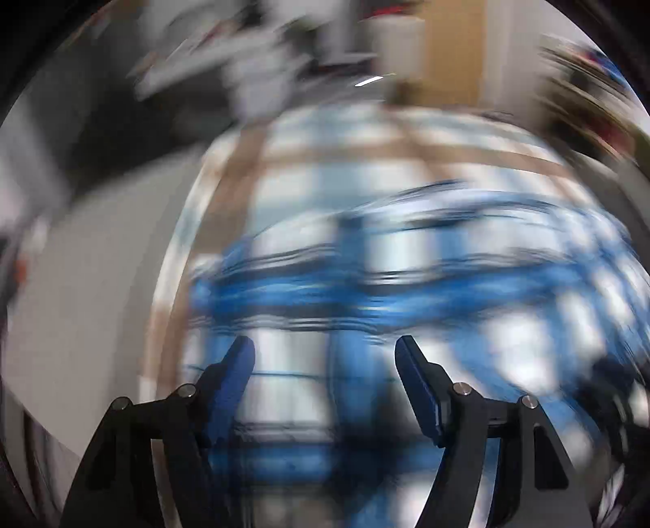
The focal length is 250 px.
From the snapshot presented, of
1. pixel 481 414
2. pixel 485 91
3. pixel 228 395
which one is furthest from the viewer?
pixel 485 91

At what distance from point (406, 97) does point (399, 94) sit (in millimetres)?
67

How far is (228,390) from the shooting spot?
7.8 cm

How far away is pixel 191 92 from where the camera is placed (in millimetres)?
1027

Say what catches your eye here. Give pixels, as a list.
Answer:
- blue-and-white plaid garment [366, 293]
- brown-and-grey checked bed cover [325, 142]

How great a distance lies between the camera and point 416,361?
88mm

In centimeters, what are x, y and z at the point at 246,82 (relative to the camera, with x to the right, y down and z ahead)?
(-44.5, -105.9, 101.0)

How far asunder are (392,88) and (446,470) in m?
1.45

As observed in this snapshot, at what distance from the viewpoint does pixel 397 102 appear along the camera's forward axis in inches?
40.09

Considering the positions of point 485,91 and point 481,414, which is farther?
point 485,91

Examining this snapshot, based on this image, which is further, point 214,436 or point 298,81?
point 298,81

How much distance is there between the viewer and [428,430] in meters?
0.07

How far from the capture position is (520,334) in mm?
134

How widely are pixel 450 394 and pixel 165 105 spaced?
1.81 metres

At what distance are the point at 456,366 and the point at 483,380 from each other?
0.071 feet

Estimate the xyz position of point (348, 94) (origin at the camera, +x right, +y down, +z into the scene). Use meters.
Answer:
(0.102, -0.887, 0.980)

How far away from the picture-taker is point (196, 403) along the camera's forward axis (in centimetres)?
6.4

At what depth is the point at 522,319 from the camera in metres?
0.14
